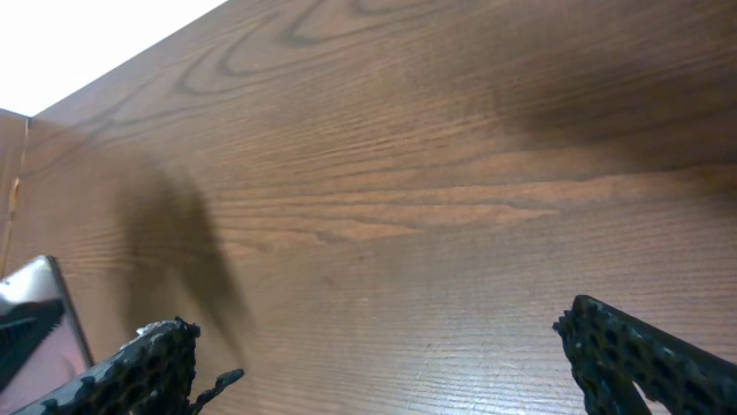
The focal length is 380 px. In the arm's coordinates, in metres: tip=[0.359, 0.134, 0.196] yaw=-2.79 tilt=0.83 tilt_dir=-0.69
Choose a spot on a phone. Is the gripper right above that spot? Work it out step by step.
Phone: at (44, 351)
Going straight down, the gripper lands at: (504, 320)
Error right in the image ≈ -0.327 m
Error up in the image ≈ -0.027 m
Image right, in the arm's axes = (cos(yaw), sin(yaw)) = (cos(-2.79), sin(-2.79)) = (-0.939, -0.344)
Image up, in the arm's axes = (-sin(yaw), cos(yaw)) = (0.344, -0.939)
Move = error right * image right + error up * image up = -0.327 * (-0.939, -0.344) + (-0.027) * (0.344, -0.939) = (0.298, 0.138) m
Goal = tip + move = (0.359, 0.134) + (0.298, 0.138) = (0.657, 0.272) m
Distance to move = sqrt(0.298^2 + 0.138^2) = 0.328 m
Lined up (within 0.02 m)? 0.328 >= 0.02, so no
